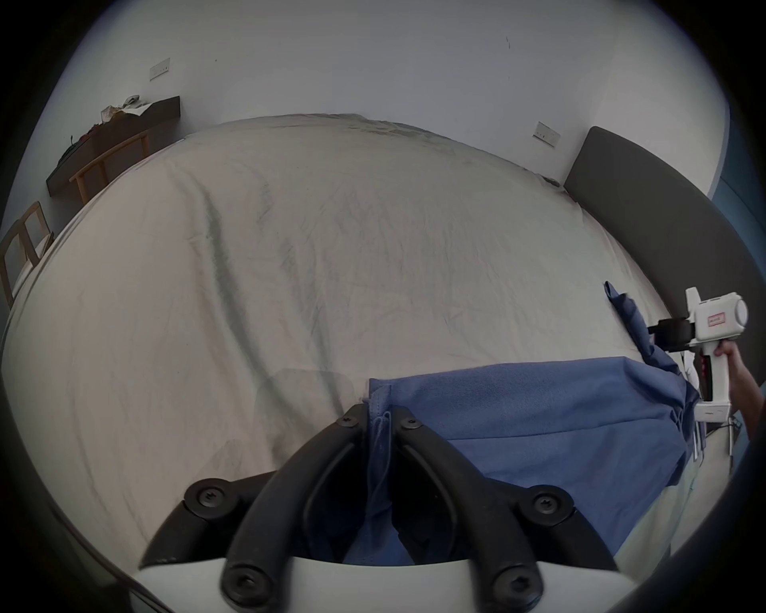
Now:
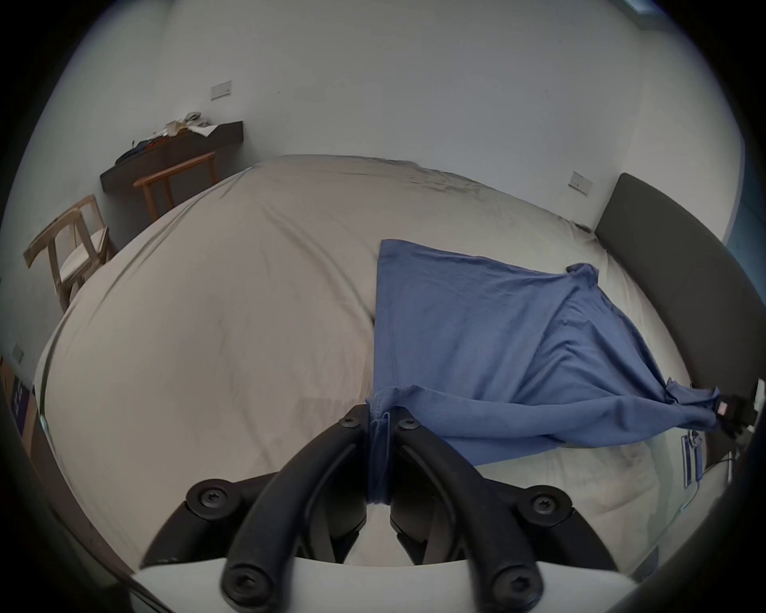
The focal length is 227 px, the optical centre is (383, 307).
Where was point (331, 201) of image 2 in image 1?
[243, 148]
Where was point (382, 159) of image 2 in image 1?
[323, 114]
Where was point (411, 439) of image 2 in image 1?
on the gripper
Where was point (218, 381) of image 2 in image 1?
[68, 359]
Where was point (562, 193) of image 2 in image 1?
[526, 144]
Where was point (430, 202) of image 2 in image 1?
[365, 140]
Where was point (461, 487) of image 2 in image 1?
on the gripper
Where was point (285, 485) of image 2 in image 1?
on the gripper
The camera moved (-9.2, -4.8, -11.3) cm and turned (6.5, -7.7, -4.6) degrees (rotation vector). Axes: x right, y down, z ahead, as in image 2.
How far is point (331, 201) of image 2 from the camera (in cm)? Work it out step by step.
In image 1: (243, 148)
Lens distortion: too large to triangulate
Estimated depth ≈ 53.9 cm
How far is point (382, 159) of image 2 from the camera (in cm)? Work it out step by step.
In image 1: (323, 114)
Lens distortion: too large to triangulate
Estimated depth ≈ 101.5 cm
